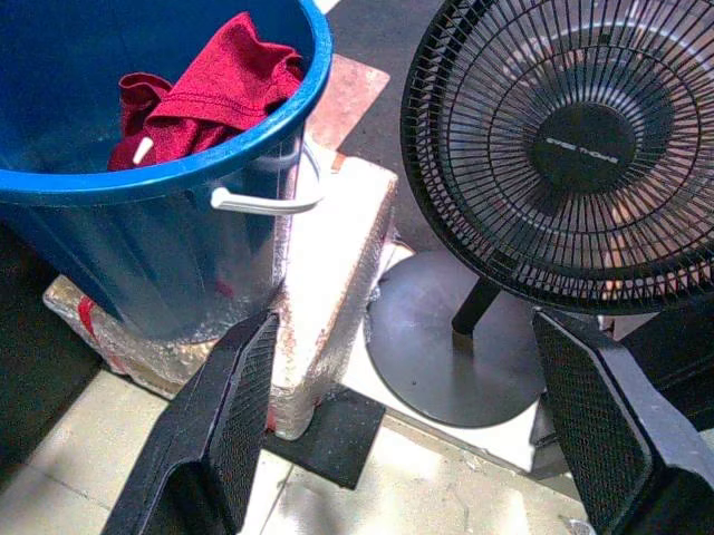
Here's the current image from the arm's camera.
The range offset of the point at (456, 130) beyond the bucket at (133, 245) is 5 inches.
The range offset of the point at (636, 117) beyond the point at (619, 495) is 11 inches.
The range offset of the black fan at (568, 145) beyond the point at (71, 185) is 6 inches.
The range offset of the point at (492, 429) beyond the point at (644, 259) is 13 inches.
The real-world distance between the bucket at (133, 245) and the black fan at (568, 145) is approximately 14 inches.
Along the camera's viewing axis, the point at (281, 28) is 16 inches out.
